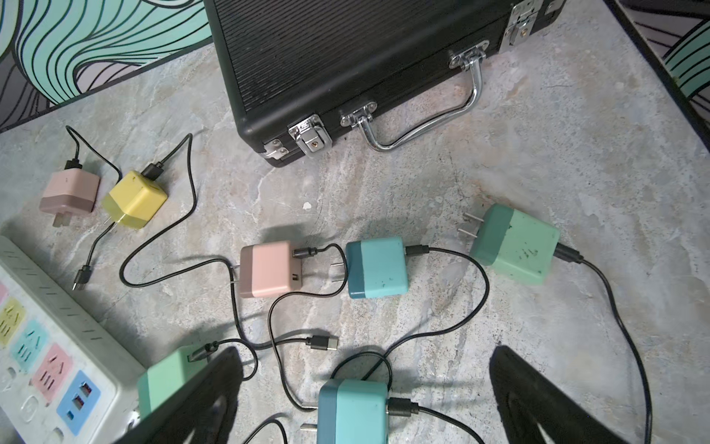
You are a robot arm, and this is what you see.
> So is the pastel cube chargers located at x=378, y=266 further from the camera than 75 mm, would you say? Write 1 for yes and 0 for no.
1
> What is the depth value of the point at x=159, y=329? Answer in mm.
about 239 mm
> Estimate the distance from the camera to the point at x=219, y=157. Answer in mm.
about 279 mm
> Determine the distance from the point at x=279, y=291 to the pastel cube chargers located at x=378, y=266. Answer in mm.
about 85 mm
